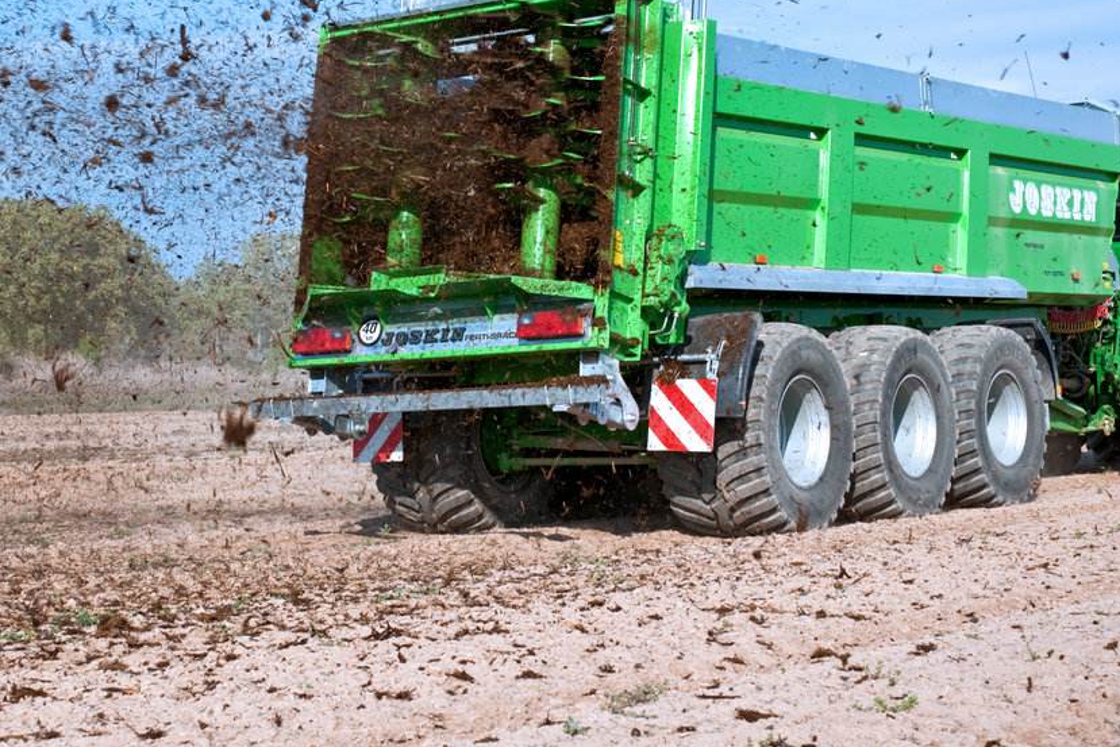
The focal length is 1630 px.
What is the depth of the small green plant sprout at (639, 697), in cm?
516.8
